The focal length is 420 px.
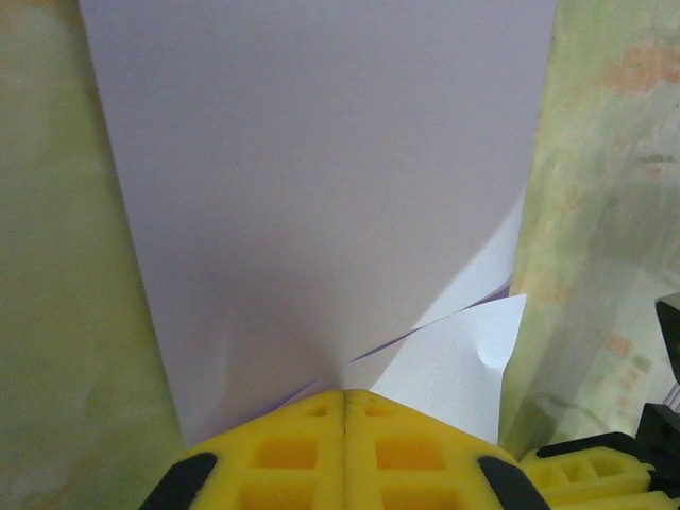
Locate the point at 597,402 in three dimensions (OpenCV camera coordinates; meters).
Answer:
(0.155, 0.089, 0.249)

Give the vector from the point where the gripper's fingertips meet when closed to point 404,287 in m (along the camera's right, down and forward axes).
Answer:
(0.015, -0.022, 0.008)

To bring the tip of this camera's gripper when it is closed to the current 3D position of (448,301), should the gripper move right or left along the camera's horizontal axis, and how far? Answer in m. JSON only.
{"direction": "right", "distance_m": 0.029}

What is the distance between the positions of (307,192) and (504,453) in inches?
2.15

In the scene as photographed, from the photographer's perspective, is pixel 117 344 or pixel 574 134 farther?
pixel 574 134

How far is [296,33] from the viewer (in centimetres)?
7.0

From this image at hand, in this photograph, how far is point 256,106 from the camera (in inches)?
2.67

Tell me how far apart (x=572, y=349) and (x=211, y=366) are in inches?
7.26

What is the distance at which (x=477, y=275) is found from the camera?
0.12 m

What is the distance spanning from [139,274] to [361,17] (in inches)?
2.40

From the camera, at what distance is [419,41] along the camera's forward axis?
0.293 ft

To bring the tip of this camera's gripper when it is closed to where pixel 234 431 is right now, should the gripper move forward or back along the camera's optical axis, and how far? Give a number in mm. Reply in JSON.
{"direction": "back", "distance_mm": 24}

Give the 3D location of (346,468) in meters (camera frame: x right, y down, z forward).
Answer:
(0.001, 0.031, 0.060)

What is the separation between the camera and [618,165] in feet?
0.63

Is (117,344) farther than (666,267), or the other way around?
(666,267)

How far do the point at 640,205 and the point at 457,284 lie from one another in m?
0.17

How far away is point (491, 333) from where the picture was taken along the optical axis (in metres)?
0.14

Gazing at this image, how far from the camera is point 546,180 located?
14.4 centimetres

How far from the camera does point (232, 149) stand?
0.218 ft

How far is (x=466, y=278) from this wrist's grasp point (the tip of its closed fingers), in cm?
5.0

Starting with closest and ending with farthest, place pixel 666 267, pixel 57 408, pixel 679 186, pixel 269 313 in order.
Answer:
1. pixel 57 408
2. pixel 269 313
3. pixel 679 186
4. pixel 666 267

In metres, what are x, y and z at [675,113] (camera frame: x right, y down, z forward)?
(0.194, -0.082, 0.239)

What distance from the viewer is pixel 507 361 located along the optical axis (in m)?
0.15

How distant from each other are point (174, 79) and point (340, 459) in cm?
6.1

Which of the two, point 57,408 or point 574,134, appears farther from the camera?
point 574,134

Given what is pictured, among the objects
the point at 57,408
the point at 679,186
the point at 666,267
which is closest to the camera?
the point at 57,408
